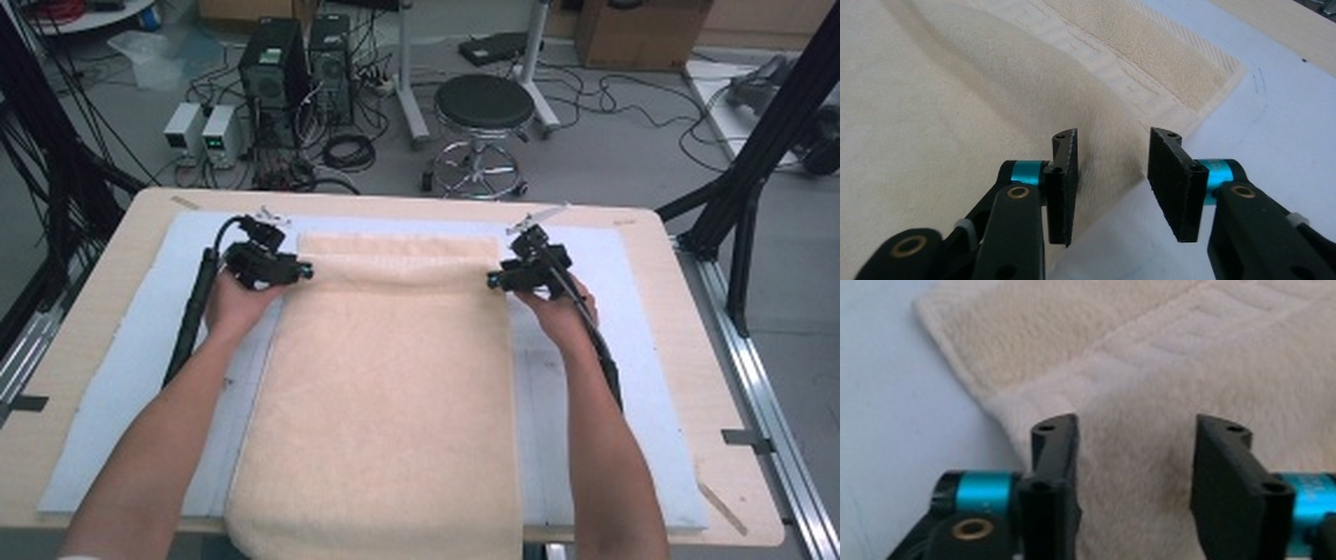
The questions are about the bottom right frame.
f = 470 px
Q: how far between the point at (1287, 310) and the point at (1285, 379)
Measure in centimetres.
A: 4 centimetres.
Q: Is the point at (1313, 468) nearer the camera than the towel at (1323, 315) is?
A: Yes.
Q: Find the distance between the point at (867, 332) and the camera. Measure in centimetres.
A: 16 centimetres.
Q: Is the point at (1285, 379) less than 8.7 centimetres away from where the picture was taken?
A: No.
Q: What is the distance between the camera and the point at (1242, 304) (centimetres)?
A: 17 centimetres.
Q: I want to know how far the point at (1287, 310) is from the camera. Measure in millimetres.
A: 165 millimetres.
